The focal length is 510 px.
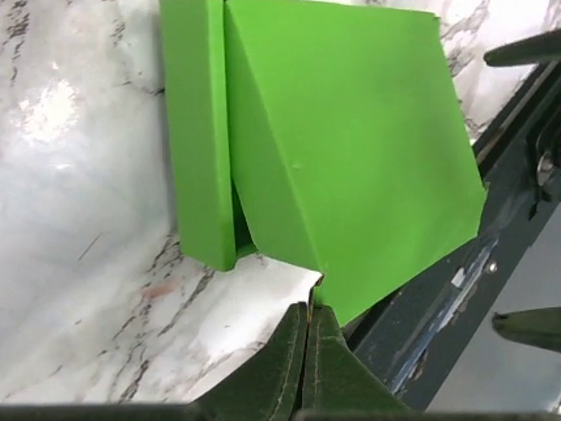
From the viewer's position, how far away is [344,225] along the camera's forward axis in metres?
0.16

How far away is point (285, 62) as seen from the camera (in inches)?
5.96

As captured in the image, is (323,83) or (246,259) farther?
(246,259)

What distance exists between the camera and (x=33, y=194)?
153 millimetres

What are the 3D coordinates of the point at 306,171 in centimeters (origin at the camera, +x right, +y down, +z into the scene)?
(0.8, -1.1, 14.9)

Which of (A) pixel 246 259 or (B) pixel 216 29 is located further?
(A) pixel 246 259

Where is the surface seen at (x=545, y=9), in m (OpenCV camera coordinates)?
(0.191, -0.145, 0.360)

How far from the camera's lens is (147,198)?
0.583 feet

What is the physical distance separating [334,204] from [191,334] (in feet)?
0.28

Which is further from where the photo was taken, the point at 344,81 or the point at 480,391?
the point at 480,391

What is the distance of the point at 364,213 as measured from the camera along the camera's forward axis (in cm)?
16.5

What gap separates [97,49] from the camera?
0.513ft

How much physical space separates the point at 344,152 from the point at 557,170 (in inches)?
13.45

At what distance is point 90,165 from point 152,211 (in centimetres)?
2.6

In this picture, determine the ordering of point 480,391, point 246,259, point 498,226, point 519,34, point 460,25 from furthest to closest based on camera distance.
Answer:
point 480,391 > point 498,226 > point 519,34 > point 460,25 > point 246,259

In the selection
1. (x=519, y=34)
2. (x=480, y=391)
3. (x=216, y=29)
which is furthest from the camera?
(x=480, y=391)

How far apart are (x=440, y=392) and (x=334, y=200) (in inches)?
11.59

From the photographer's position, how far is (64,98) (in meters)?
0.15

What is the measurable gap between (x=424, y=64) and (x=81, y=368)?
17.1 centimetres

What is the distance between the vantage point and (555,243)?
499 millimetres

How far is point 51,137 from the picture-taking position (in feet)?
0.50

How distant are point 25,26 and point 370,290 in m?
0.12

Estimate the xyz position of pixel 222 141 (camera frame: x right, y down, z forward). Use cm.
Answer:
(-1.6, -2.0, 15.3)
